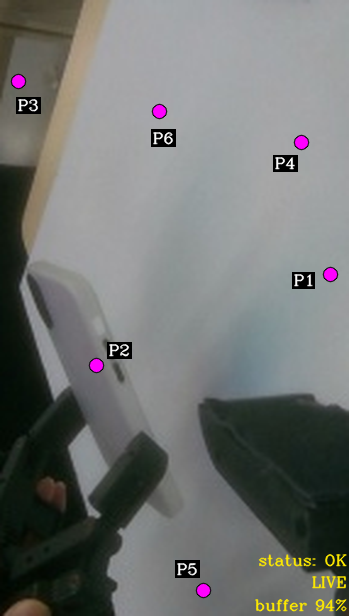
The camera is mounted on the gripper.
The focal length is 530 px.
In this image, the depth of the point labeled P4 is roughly 26.1 centimeters.
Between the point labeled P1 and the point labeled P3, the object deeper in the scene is the point labeled P3.
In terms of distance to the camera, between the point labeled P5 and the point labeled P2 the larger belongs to the point labeled P5.
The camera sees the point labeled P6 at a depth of 37.0 centimeters.
